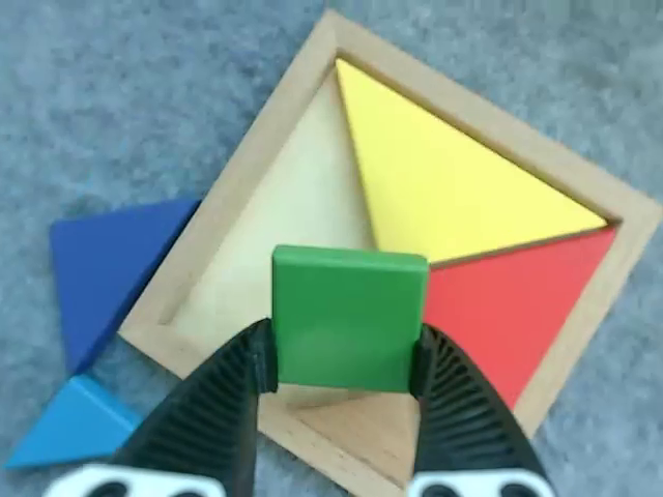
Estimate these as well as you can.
<question>To slide the red triangle at x=508, y=311 away from the green square block at x=349, y=316, which way do I push it, right or left, from the camera's view?</question>
<answer>right</answer>
<question>If this photo were rotated 180 degrees, would the large yellow triangle at x=444, y=175 end up left of centre?</question>
<answer>yes</answer>
<question>If the image were flipped top to bottom before planning, on which side, left or right, would the red triangle at x=508, y=311 appear?</question>
<answer>right</answer>
<question>Suppose the photo is turned upside down. Does the green square block at x=349, y=316 end up nearer the top than the large yellow triangle at x=444, y=175?</question>
<answer>yes</answer>
